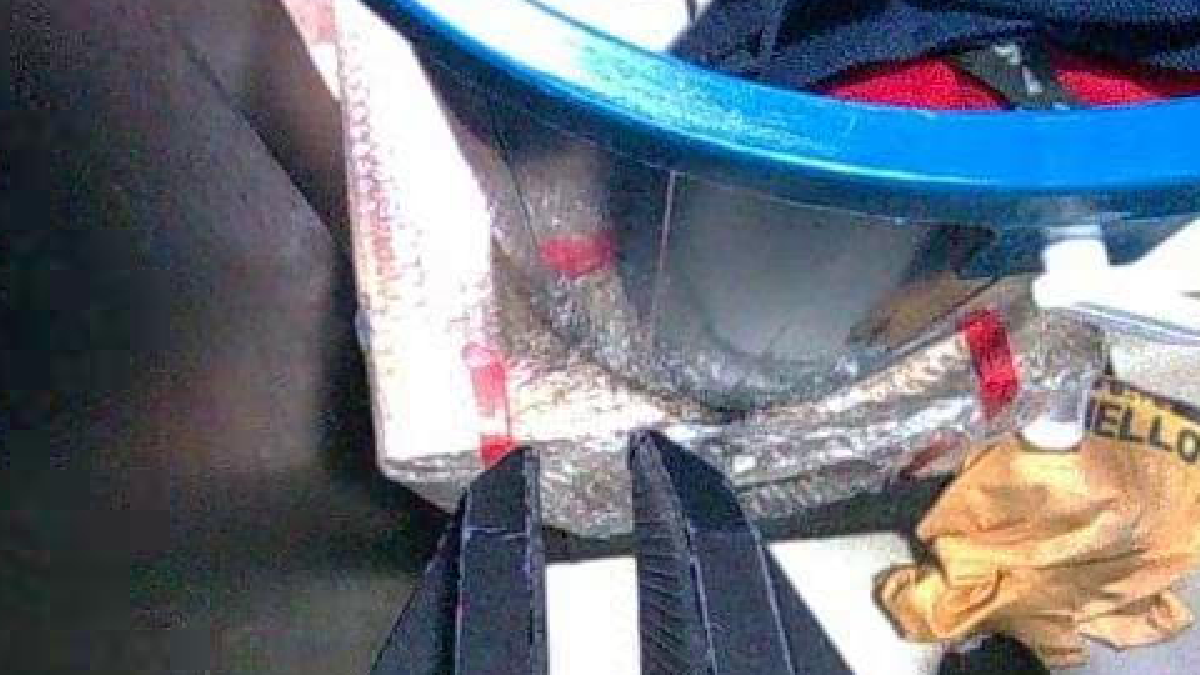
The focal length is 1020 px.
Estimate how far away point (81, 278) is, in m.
0.27
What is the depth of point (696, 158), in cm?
17.1
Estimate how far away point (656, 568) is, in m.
0.09
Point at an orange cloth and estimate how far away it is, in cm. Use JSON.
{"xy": [1058, 548], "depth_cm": 59.2}
